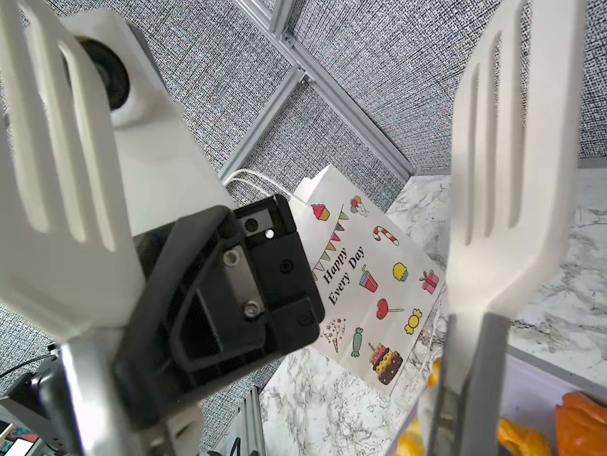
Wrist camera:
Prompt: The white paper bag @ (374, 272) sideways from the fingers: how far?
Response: 7.9 cm to the right.

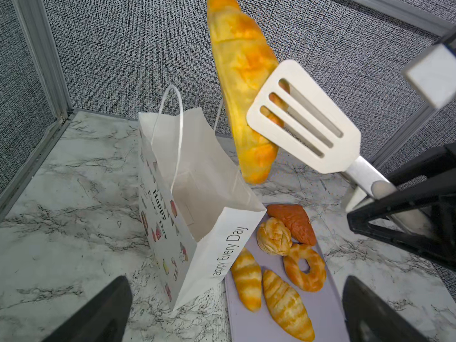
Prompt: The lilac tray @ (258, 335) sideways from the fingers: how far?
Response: 4.9 cm to the right.

